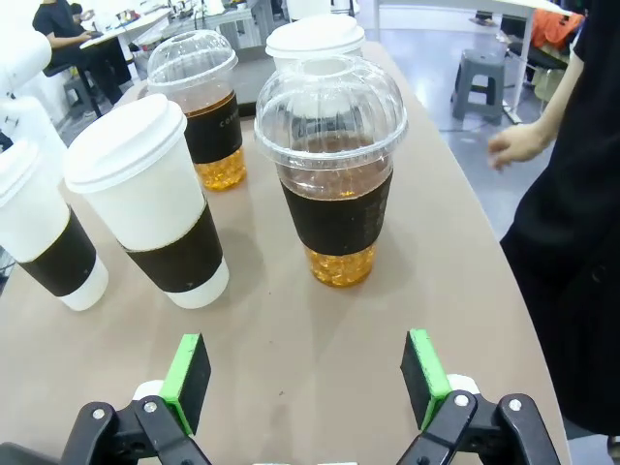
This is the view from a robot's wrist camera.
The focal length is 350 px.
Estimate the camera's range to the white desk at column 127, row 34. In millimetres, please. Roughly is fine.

1856

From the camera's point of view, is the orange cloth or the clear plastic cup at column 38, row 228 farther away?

orange cloth

